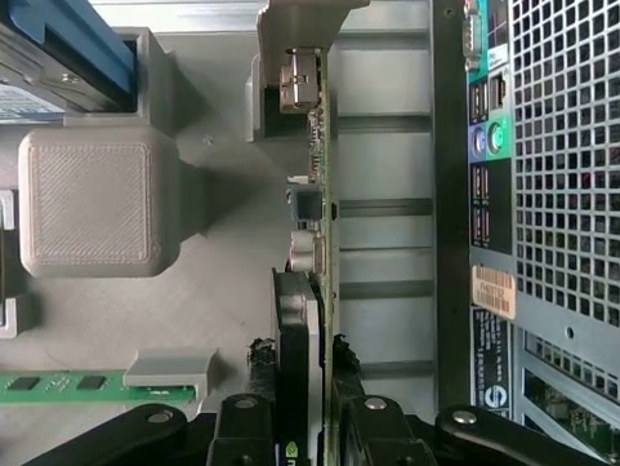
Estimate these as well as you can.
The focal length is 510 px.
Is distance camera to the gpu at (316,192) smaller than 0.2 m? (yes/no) Yes
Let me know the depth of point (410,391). Somewhere near 0.255 m.
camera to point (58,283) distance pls 0.230 m from the camera.
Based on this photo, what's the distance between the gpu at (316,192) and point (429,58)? Best guess: 0.121 m.
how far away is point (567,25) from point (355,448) About 0.141 m apart.
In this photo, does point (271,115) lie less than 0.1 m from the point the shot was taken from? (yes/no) No
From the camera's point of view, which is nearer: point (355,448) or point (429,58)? Closer: point (355,448)
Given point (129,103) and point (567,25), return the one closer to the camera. Point (567,25) sits closer.
